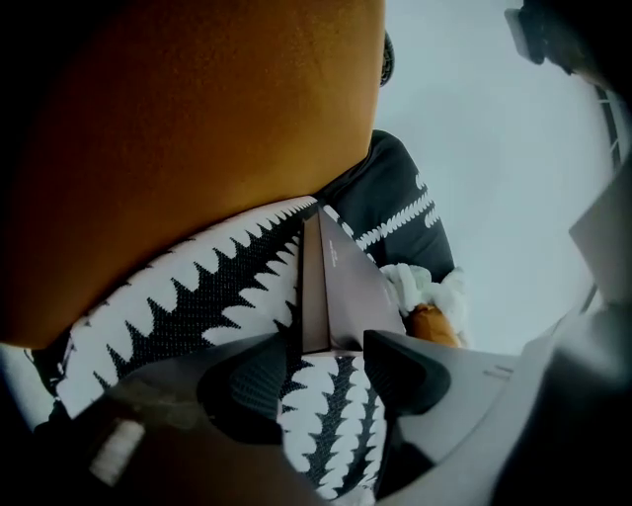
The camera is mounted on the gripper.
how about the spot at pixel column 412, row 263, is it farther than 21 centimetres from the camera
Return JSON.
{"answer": true}
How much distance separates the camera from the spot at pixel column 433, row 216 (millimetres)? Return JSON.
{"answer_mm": 414}
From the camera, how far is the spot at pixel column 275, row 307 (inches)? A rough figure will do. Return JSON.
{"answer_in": 4}
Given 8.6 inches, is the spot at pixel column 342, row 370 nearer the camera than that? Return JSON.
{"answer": true}
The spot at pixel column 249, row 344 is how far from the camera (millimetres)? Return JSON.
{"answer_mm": 65}
